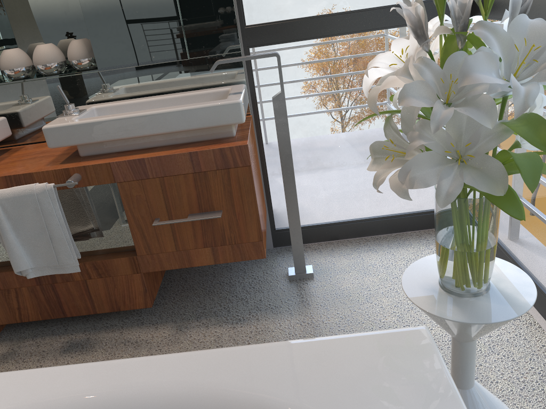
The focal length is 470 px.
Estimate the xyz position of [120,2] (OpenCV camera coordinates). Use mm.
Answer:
(-623, -806, 1928)

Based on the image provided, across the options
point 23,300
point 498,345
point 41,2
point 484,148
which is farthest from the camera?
point 41,2

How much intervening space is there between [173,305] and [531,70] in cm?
168

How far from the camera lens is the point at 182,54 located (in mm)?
2011

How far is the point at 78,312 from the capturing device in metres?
2.00

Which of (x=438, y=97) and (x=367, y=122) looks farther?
(x=367, y=122)

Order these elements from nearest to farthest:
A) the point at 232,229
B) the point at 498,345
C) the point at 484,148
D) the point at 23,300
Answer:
1. the point at 484,148
2. the point at 498,345
3. the point at 232,229
4. the point at 23,300

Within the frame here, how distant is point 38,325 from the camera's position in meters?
2.08

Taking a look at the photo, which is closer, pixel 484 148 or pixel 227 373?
pixel 484 148

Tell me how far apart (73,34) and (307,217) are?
15.8 feet

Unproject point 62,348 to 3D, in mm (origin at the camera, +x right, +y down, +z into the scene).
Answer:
(-849, 599, 1908)

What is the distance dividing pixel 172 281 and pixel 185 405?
1387mm

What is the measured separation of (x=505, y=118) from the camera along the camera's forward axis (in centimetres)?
2026

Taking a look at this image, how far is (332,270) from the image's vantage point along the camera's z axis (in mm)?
2170

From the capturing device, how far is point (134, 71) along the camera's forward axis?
2055 millimetres

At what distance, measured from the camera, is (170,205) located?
1.80 meters

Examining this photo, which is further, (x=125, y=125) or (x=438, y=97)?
(x=125, y=125)

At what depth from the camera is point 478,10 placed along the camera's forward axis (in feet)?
6.31

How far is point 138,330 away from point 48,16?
4.85ft

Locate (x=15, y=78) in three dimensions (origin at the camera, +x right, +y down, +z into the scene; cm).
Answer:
(-115, -54, 210)

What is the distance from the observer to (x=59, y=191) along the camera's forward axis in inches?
72.0

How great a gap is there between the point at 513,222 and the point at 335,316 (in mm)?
4353

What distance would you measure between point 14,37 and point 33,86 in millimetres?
323
